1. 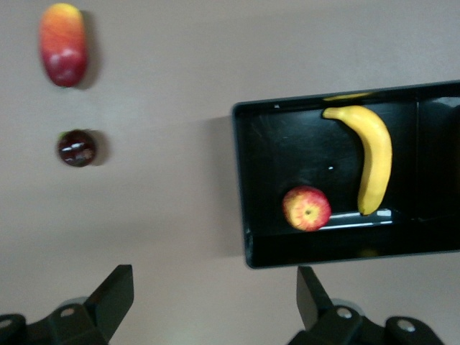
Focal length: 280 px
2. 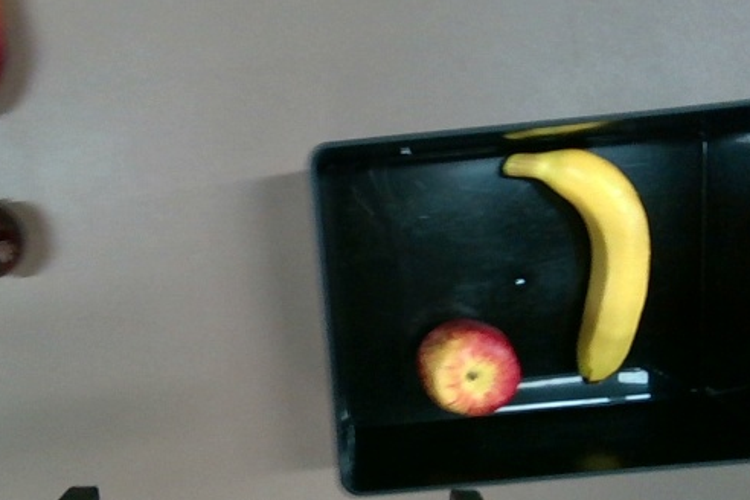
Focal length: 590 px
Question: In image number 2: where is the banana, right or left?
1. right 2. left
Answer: 1

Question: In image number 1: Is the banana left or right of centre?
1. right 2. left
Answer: 1

